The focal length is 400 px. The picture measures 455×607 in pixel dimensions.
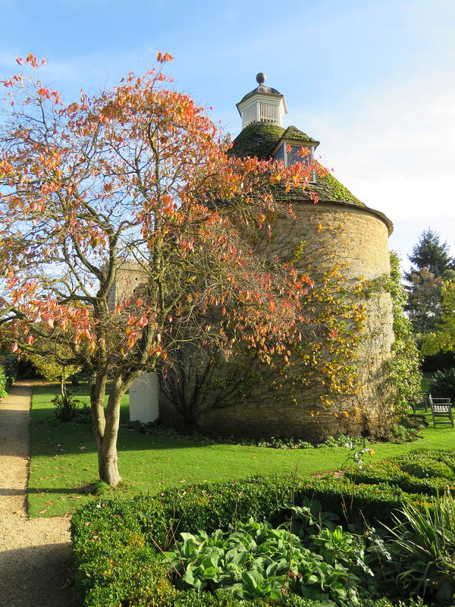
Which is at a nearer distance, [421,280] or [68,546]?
[68,546]

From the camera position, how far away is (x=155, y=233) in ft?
21.3

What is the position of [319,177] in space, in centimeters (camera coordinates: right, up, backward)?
(283, 385, -1219)

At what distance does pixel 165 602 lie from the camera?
3.06 meters

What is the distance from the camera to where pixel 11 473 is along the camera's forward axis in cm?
850

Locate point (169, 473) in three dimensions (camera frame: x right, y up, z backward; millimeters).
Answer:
(-1172, -3425, -8023)

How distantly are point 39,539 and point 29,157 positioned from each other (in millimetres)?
5696

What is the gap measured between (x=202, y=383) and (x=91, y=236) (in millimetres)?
6451

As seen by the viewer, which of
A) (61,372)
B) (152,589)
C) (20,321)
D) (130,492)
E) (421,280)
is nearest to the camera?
(152,589)

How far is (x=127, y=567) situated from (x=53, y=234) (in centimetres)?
463

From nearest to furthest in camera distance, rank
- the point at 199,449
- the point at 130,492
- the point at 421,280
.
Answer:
the point at 130,492
the point at 199,449
the point at 421,280

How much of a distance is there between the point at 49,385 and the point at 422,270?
115ft

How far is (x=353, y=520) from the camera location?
195 inches

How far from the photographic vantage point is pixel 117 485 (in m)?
7.23

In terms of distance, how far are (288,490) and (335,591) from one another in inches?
65.0

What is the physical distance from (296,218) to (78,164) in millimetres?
6197

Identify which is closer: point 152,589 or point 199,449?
point 152,589

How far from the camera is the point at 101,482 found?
7.19 m

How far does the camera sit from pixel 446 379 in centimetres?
1698

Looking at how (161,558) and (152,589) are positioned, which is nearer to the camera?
(152,589)

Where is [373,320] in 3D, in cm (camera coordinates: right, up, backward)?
(421, -49, -1146)

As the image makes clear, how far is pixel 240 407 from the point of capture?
10914mm

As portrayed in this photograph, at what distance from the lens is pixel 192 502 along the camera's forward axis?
189 inches
